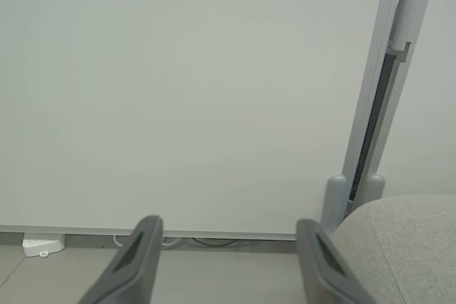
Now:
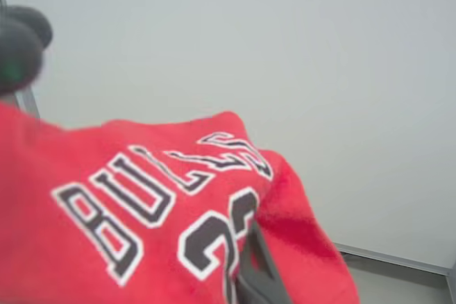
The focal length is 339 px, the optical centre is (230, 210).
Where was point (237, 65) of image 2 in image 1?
[96, 83]
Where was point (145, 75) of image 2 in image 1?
[7, 101]
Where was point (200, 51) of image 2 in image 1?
[58, 73]
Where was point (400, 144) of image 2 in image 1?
[251, 136]
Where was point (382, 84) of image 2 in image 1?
[224, 87]
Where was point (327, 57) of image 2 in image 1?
[174, 69]
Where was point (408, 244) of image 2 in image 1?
[279, 220]
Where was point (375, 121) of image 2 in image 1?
[227, 119]
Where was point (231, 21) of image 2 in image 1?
[82, 44]
